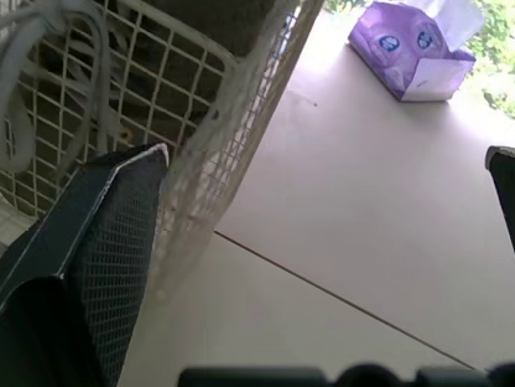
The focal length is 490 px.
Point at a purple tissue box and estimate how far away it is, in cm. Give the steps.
Pixel: (398, 39)
Endpoints: (364, 14), (453, 92)
Apparent span = √((453 − 364)² + (92 − 14)²) = 118 px
Real span ≈ 12.3 cm
Depth = focal length × real span ÷ apparent span = 490 × 12.3 ÷ 118 = 51.1 cm
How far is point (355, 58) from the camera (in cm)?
60.1
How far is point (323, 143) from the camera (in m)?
0.456
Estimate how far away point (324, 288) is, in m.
0.327
